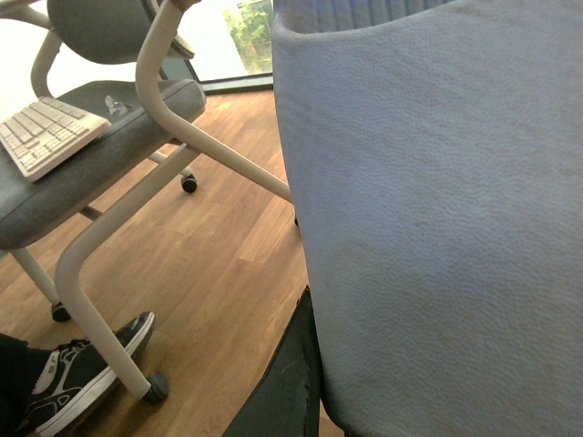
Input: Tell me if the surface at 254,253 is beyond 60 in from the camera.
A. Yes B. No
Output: B. No
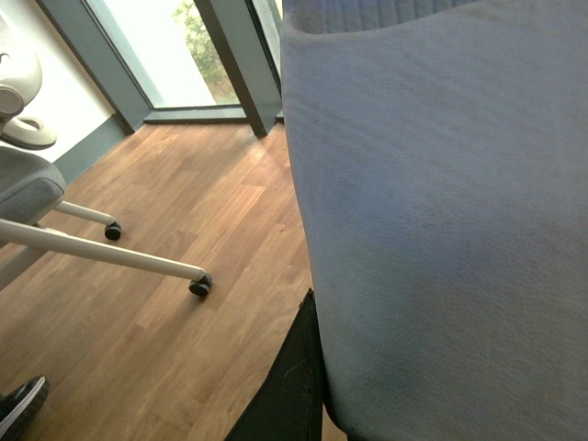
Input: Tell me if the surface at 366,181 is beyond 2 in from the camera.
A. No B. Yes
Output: B. Yes
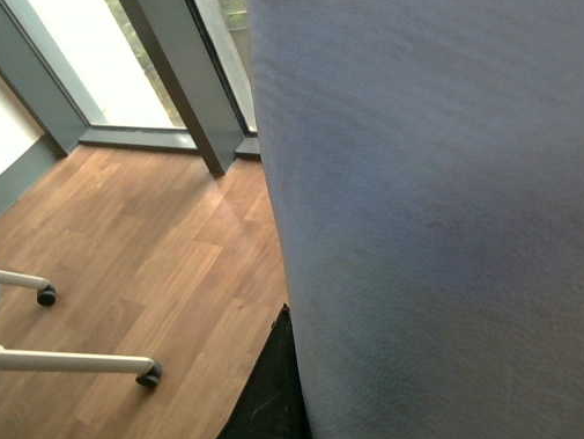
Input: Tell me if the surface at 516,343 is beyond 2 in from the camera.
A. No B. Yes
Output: B. Yes
